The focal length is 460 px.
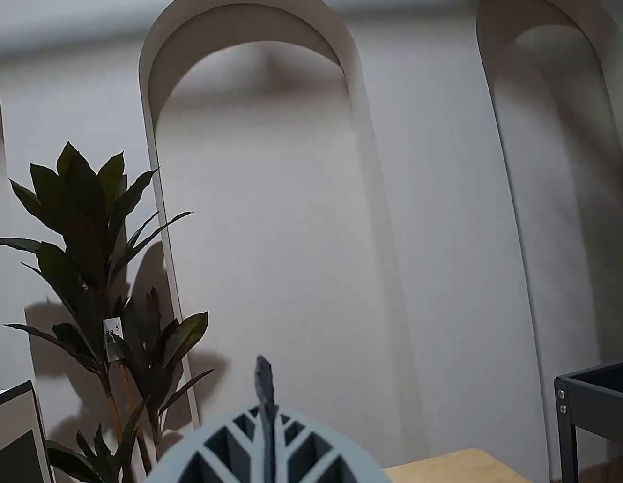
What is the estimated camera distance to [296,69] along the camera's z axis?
184.6 cm

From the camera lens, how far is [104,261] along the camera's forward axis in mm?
1255

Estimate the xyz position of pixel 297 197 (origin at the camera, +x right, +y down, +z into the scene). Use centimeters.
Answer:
(-5.3, -17.6, 178.8)

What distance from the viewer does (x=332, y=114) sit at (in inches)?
72.80

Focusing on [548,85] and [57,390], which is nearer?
[57,390]

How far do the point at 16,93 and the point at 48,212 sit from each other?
24.26 inches

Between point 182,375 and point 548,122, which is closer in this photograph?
point 182,375

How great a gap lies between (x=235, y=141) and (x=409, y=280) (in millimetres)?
845

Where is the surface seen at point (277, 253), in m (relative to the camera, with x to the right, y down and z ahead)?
(-0.128, 0.040, 1.752)

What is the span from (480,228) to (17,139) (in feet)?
5.46

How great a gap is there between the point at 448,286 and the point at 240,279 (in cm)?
76.7

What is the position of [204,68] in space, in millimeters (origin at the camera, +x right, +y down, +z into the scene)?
(-415, -689, 1783)

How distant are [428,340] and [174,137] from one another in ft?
3.98

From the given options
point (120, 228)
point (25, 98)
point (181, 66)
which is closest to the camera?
point (120, 228)

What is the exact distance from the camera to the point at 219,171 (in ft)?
5.74

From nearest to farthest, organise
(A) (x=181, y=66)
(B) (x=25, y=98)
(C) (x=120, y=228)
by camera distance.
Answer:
(C) (x=120, y=228) → (B) (x=25, y=98) → (A) (x=181, y=66)

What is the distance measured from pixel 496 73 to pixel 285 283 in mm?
1302

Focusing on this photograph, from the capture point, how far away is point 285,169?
1.79 m

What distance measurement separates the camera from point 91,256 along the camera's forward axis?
120.8 cm

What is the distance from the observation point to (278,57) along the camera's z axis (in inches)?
72.42

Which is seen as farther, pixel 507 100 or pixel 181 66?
pixel 507 100

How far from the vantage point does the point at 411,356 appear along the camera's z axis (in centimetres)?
161.4

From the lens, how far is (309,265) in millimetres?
1766
